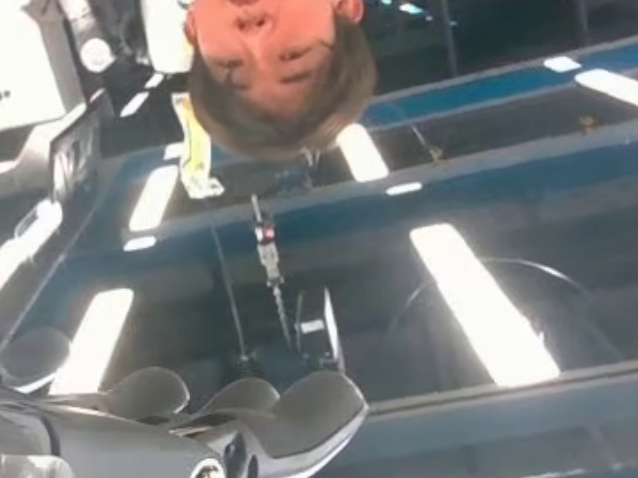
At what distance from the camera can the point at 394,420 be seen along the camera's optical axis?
7.921 feet

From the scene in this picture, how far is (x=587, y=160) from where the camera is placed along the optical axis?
4054mm

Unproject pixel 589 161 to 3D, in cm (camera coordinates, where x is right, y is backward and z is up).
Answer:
(129.0, -405.3, 38.4)

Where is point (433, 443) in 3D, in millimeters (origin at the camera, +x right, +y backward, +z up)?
(327, -2437, -615)

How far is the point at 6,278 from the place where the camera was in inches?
151.93

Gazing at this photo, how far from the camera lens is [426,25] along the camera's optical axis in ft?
18.837

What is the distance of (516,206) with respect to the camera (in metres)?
4.088

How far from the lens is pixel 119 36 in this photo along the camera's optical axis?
200.6 centimetres

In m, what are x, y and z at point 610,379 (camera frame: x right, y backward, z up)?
(0.813, -2.408, -0.401)

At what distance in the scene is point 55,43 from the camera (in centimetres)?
515.8

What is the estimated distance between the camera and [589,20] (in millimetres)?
5770

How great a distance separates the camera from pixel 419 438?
95.62 inches
